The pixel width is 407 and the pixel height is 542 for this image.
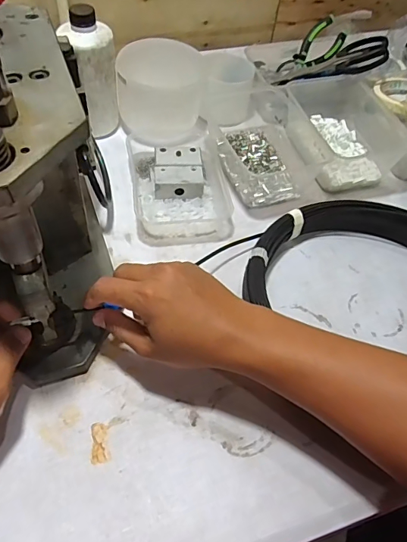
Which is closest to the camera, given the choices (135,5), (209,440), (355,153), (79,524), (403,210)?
(79,524)

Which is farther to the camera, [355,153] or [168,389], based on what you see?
[355,153]

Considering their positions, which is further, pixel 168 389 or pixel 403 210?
pixel 403 210

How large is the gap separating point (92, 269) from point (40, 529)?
24.3 cm

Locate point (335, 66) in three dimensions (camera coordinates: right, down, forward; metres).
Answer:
(0.194, -0.302, 0.641)

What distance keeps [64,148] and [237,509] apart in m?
0.302

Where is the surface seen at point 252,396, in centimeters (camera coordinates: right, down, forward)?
(4.6, 11.7, 41.2)

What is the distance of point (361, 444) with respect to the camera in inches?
12.59

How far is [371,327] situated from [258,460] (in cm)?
19.1

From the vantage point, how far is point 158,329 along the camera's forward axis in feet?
1.112

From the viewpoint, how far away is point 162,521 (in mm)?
340

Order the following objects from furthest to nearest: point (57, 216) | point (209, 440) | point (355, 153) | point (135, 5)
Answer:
point (135, 5) → point (355, 153) → point (57, 216) → point (209, 440)

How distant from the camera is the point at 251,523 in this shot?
0.344 meters

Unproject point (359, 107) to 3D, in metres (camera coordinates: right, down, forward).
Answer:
(0.237, -0.249, 0.666)

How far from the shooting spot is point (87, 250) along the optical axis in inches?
18.84

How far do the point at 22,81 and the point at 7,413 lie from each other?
0.279m

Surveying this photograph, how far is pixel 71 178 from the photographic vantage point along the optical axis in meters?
0.392

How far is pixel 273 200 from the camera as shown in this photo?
57.5cm

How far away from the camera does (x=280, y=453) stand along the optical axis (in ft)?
1.248

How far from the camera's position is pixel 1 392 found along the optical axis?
325mm

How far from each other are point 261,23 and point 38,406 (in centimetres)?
89.1

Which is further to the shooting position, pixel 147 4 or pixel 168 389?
pixel 147 4

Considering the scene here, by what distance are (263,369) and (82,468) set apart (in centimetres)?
17.3
